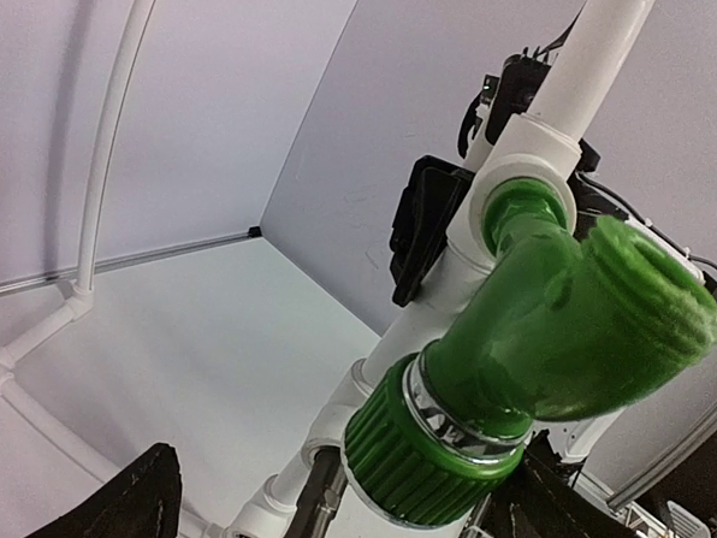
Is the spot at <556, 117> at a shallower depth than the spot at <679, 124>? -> yes
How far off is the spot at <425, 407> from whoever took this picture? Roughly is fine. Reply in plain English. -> The depth is 84 mm.
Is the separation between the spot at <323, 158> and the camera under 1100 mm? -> yes
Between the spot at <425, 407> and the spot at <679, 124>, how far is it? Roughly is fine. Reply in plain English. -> Just about 710 mm.
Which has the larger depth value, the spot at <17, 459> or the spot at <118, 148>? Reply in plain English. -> The spot at <118, 148>, by depth.
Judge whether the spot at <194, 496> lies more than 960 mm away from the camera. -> no
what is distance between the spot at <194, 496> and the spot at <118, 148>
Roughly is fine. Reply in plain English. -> Looks like 516 mm.
